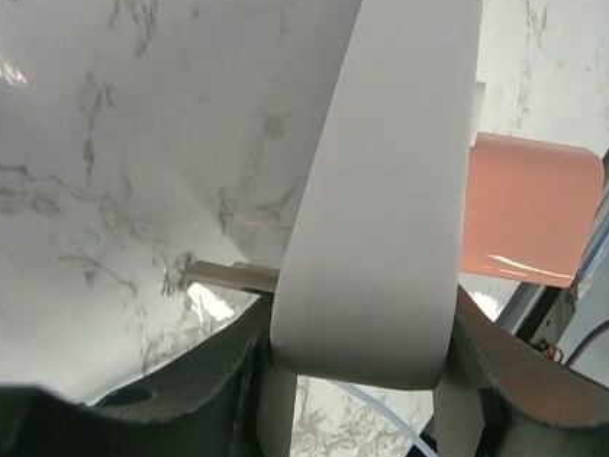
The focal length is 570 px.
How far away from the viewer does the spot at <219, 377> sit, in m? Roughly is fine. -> Around 0.08 m
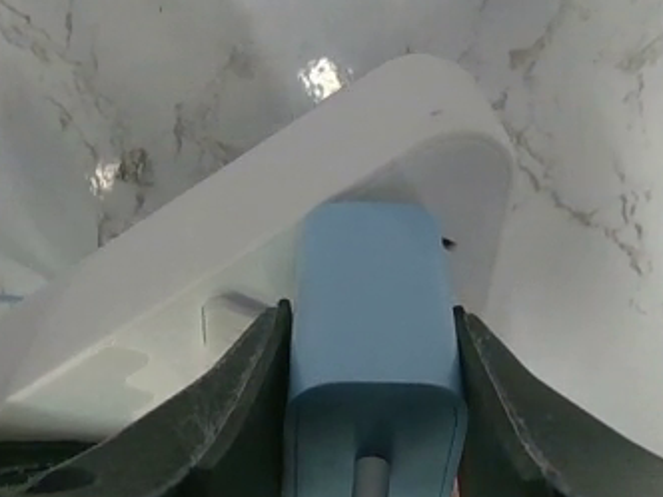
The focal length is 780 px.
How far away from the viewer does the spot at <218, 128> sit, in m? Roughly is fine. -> Around 0.23 m
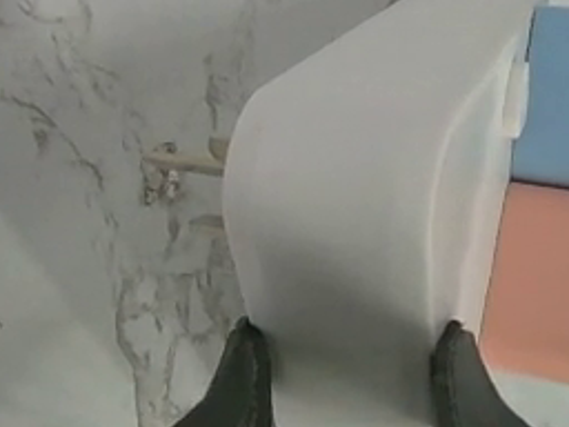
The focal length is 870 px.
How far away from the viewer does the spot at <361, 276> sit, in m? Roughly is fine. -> Around 0.12 m
